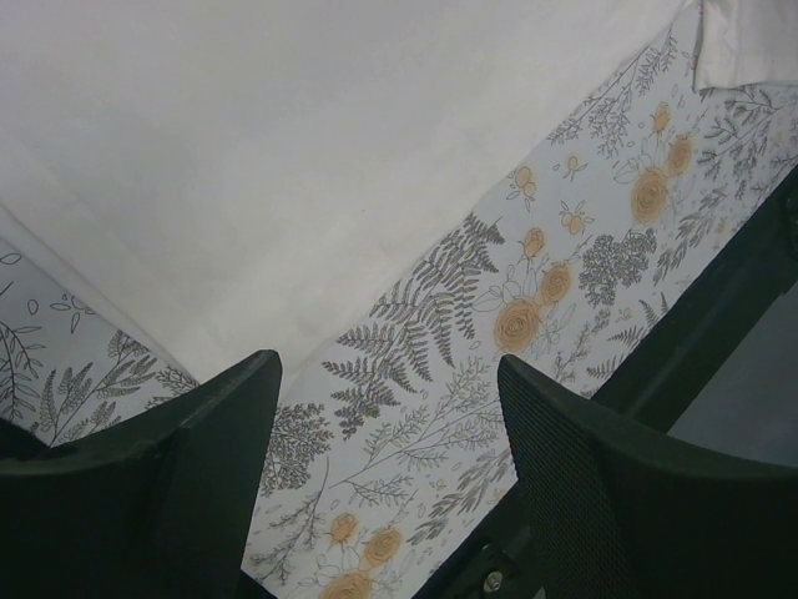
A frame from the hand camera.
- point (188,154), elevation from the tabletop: 0.0 centimeters
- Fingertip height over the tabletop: 11.4 centimeters
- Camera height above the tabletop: 23.5 centimeters
